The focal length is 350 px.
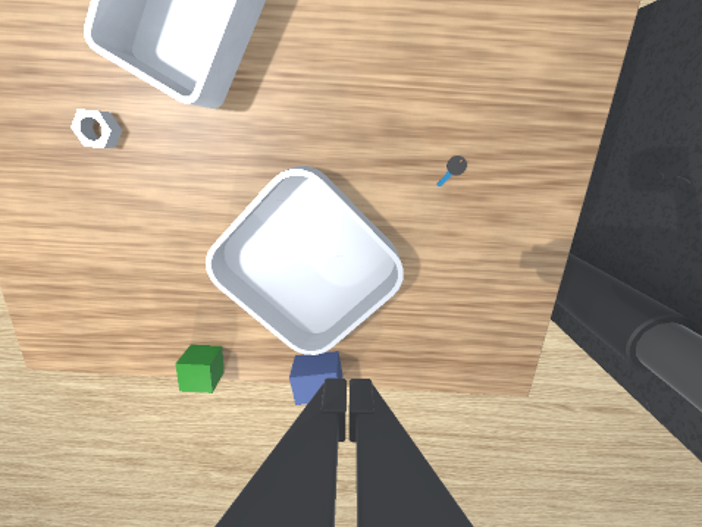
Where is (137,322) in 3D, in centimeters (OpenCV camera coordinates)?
(-30.1, 8.3, 48.9)

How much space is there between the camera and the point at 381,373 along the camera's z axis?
0.512m

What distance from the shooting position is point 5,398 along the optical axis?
1494 mm

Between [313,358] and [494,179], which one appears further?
[313,358]

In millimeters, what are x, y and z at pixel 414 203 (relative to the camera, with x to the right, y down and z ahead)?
(78, -73, 425)

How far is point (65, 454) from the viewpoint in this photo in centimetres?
160.1

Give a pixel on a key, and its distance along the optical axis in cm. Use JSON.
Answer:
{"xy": [454, 168], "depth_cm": 40.7}

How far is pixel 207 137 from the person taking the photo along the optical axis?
0.402 meters

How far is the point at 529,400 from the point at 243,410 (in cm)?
120.9

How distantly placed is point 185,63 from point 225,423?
4.973ft

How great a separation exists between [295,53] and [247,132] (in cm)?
9.9

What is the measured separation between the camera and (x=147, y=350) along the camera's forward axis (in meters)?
0.504

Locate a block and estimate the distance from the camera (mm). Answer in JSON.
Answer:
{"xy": [313, 375], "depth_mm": 454}

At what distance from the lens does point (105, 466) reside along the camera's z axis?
1623 millimetres

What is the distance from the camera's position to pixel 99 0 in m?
0.304

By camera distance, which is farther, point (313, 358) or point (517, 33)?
point (313, 358)

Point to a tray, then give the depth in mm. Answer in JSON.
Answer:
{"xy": [306, 262], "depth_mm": 450}

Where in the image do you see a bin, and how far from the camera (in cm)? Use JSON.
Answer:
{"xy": [176, 33], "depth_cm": 36.5}

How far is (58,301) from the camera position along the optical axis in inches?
18.87

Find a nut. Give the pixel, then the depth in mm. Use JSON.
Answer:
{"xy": [87, 129], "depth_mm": 392}

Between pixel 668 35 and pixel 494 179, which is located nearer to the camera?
pixel 494 179

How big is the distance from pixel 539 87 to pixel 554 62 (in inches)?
1.03
